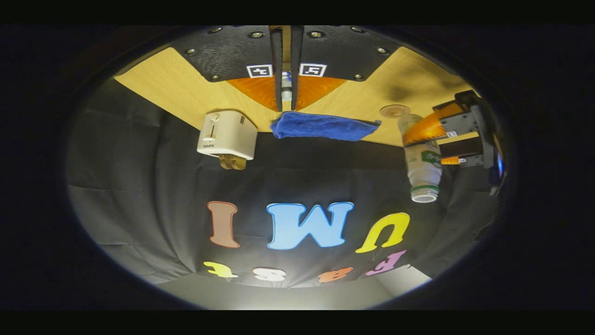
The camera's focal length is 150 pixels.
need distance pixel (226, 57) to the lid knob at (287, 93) 6.3 centimeters
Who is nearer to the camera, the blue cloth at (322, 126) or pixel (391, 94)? The closer one is pixel (391, 94).
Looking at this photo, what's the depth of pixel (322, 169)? Somewhere near 61.1 centimeters.
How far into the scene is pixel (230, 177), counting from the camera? It's roughly 58.0 centimeters from the lens.
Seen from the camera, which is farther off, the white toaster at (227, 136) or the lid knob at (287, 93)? The white toaster is the farther one.
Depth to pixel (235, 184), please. The depth is 57.4 centimeters.
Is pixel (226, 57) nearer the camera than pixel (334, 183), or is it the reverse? The nearer one is pixel (226, 57).
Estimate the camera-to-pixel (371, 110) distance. Pixel (371, 110) sits about 37.9 centimeters away.
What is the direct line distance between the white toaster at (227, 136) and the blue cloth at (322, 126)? 28.4 centimeters or so.
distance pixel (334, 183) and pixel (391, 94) Around 44.3 centimeters, point to point.
